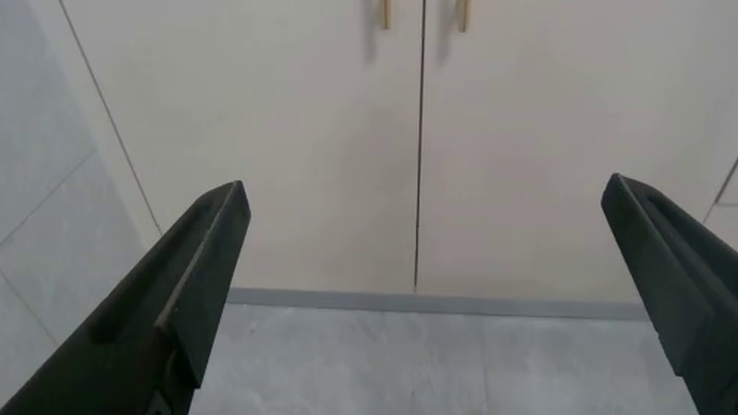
Along the viewing direction, how far away is the double cabinet doors at (291, 120)? Depth: 62.5 centimetres.
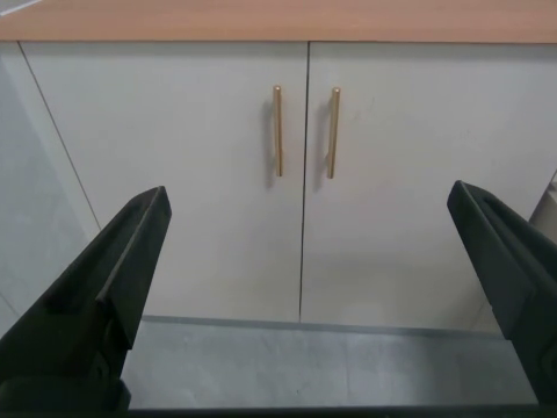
Along the viewing direction, how far away is the cabinet doors at (203, 199)? Depth: 69.4 centimetres.
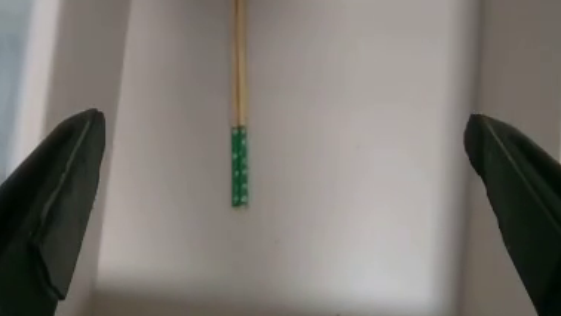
Along the viewing direction, how far away is the surface at (299, 248)? Depth: 45.1 centimetres.
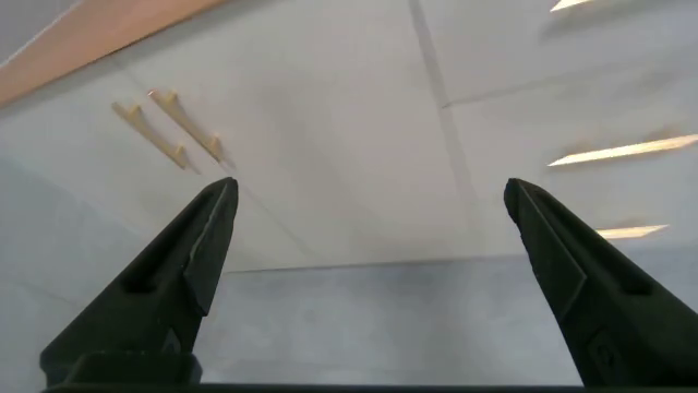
Along the viewing direction, how far away is the surface at (374, 214)? Depth: 68.9 centimetres.
